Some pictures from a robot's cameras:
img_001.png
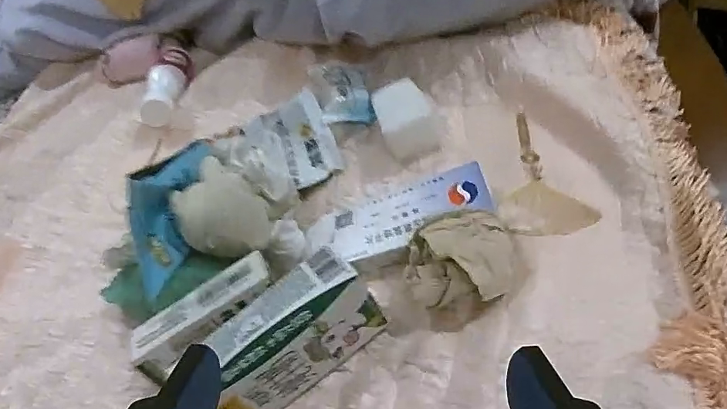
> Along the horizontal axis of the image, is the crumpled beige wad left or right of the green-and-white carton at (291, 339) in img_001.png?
right
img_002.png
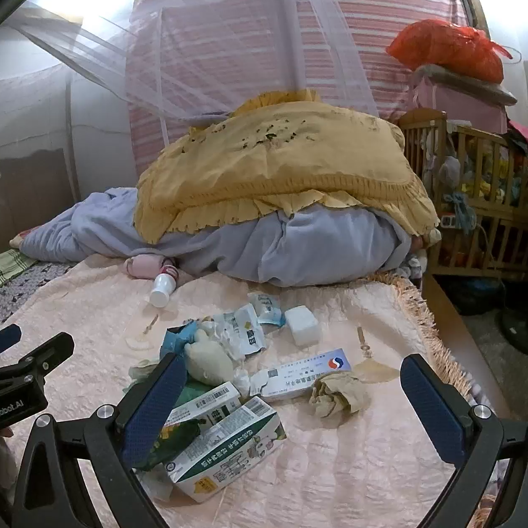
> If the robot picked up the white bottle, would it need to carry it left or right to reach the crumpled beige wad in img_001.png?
right
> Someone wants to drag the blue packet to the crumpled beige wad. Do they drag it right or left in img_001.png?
right
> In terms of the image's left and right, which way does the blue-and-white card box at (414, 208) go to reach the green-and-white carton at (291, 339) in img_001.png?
left
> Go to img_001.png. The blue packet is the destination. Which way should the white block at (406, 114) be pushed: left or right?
left
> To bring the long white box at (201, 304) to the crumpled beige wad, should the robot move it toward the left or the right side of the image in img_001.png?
right
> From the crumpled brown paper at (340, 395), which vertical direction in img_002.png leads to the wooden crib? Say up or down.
up
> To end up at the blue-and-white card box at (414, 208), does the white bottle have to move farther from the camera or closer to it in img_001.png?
closer
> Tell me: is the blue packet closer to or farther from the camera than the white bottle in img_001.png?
closer
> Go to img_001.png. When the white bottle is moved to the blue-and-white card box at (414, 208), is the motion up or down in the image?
down
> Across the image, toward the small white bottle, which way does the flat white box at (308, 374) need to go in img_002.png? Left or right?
left
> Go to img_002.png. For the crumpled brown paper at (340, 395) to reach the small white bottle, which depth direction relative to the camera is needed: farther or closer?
farther
